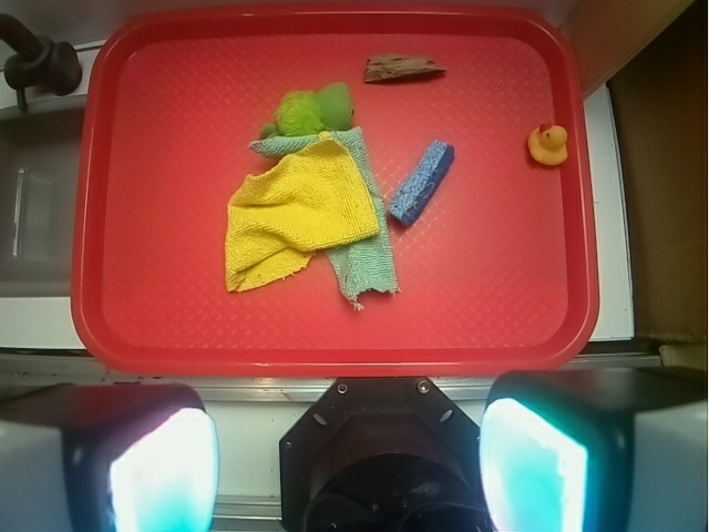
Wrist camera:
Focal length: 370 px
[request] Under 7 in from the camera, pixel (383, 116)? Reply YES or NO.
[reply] NO.
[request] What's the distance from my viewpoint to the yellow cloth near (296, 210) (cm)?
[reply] 27.8 cm.
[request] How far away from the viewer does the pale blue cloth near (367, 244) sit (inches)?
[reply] 10.8 in.
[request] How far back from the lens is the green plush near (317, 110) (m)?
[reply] 0.275 m.
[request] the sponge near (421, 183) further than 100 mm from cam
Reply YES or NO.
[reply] YES.
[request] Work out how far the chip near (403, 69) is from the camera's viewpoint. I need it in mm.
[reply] 288 mm.
